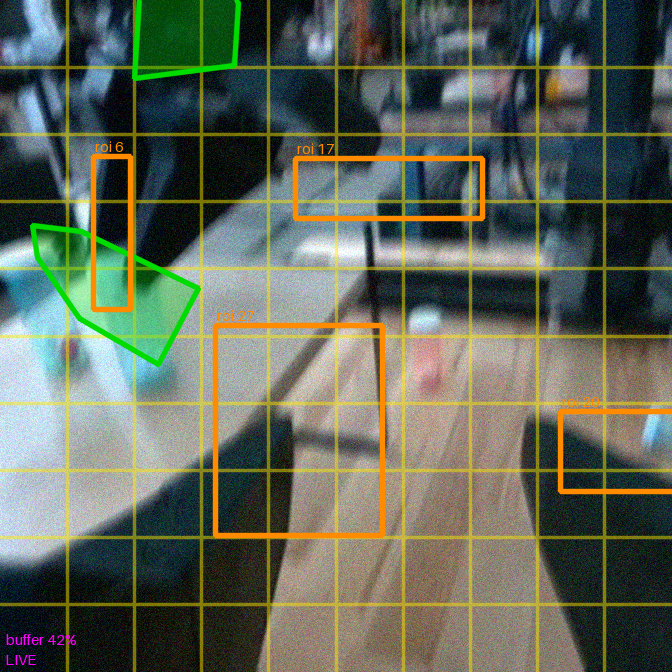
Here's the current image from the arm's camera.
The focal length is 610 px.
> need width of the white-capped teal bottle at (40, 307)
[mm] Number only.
23
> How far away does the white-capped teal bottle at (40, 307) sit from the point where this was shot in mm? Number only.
286
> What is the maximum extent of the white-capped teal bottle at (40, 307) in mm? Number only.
65
